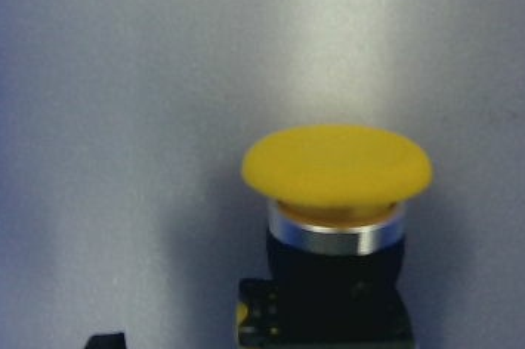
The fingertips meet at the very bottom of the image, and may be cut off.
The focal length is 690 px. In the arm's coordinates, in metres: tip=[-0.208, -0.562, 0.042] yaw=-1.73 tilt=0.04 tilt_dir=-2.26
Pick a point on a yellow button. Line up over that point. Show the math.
Yellow button: at (309, 166)
Going straight down, the gripper lands at: (331, 348)
Offset right in the picture ≈ -0.005 m
Offset up in the picture ≈ 0.046 m
Picture right, in the arm's axes = (cos(yaw), sin(yaw)) = (cos(-1.73), sin(-1.73)) = (-0.159, -0.987)
Picture up, in the arm's axes = (-sin(yaw), cos(yaw)) = (0.987, -0.159)
Move = offset right × picture right + offset up × picture up = -0.005 × (-0.159, -0.987) + 0.046 × (0.987, -0.159) = (0.046, -0.002) m
Target = tip + move = (-0.208, -0.562) + (0.046, -0.002) = (-0.162, -0.564) m
Length of the move = √(0.046² + (-0.002)²) = 0.046 m
Already lined up (within 0.02 m)? 0.046 ≥ 0.02, so no
